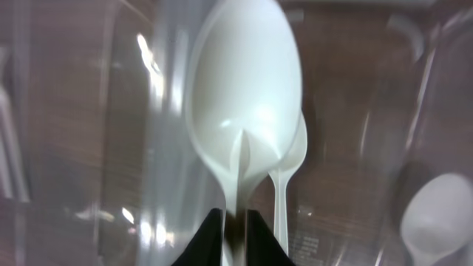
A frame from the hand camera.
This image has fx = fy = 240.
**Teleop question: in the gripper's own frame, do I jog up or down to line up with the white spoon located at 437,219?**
Down.

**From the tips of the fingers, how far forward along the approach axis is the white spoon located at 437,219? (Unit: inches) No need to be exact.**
2in.

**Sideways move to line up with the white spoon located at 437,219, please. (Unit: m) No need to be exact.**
Right by 0.14m.

